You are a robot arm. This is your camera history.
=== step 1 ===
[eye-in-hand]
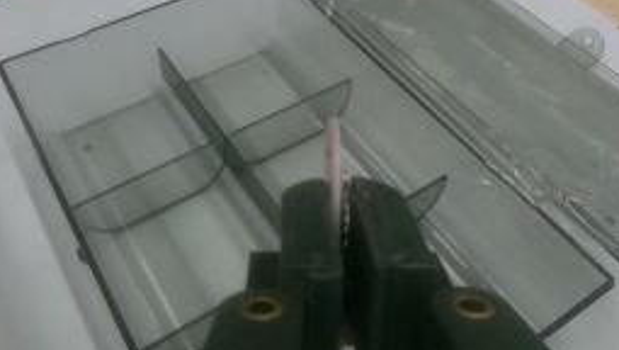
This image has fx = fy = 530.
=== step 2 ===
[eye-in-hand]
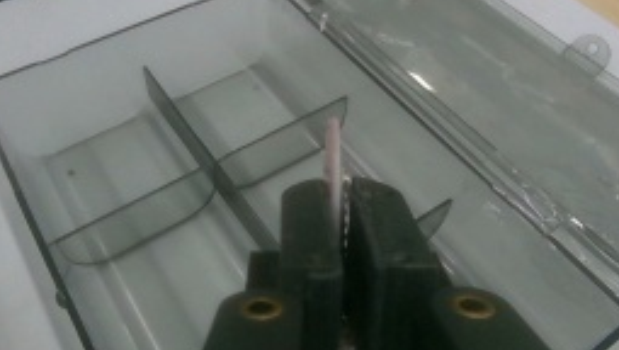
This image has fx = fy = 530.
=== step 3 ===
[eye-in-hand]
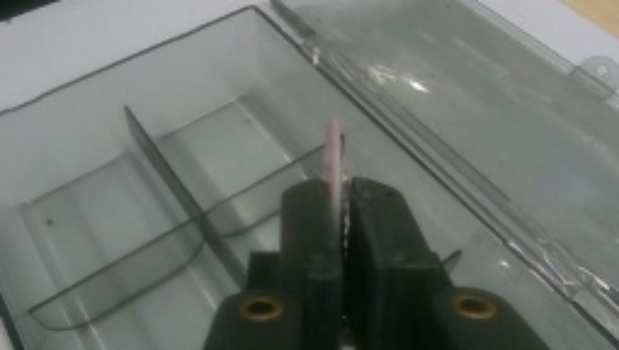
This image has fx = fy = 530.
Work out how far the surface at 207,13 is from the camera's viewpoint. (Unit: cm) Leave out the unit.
27.7

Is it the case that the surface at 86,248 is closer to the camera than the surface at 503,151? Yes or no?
yes

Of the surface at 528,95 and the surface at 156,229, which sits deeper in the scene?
surface at 528,95

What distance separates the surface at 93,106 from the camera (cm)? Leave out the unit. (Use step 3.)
19.2

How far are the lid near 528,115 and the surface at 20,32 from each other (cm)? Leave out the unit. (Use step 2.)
25.1

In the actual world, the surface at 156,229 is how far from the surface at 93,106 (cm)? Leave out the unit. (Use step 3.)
5.1

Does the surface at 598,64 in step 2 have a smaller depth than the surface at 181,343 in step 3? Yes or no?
no

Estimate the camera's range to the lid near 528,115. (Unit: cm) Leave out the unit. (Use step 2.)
24.1

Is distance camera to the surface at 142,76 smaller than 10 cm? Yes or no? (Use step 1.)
no

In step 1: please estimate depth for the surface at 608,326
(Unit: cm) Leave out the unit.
19.0

